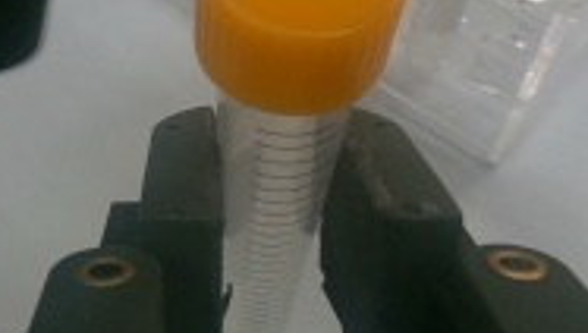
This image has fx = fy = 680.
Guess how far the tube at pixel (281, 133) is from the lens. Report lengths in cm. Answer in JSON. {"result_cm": 7.3}
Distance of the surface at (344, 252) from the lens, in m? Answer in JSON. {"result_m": 0.091}
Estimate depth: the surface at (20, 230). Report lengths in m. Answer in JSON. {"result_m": 0.209}
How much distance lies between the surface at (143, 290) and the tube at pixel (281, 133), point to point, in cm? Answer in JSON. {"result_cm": 2.2}
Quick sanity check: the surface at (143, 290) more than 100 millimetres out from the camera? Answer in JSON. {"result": false}
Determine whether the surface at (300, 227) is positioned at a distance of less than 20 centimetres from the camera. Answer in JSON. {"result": true}
